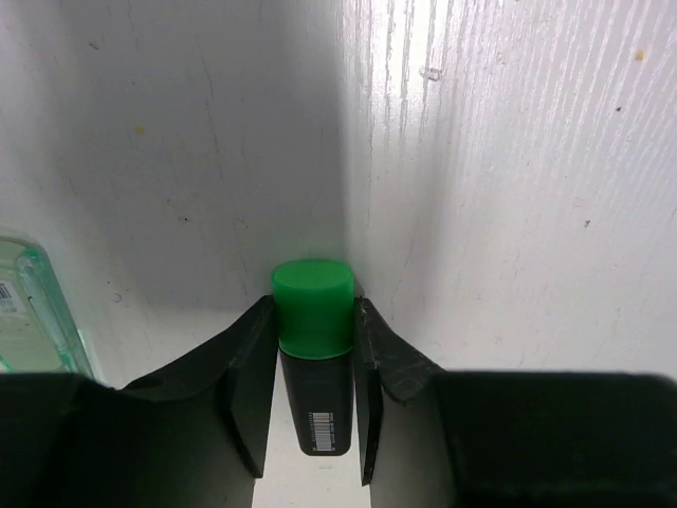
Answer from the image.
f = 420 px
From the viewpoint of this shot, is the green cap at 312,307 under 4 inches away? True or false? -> False
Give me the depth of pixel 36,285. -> 5.2 inches
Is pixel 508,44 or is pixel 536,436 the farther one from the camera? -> Pixel 508,44
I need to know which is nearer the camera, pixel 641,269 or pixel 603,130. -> Pixel 603,130
